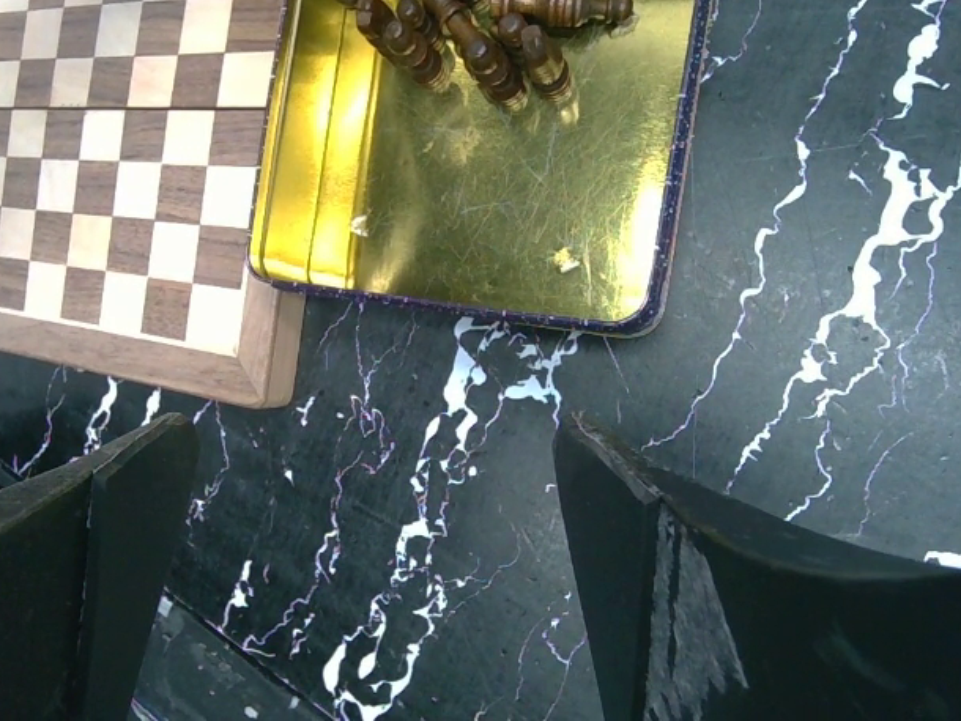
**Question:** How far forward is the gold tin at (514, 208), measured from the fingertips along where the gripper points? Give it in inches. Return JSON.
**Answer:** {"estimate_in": 6.2}

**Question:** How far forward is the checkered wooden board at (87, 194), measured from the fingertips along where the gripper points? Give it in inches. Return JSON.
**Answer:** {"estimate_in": 9.0}

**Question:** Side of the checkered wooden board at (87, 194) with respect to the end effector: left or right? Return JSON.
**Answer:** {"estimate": "left"}

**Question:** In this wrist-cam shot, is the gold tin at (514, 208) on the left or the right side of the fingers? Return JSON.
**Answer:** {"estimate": "right"}

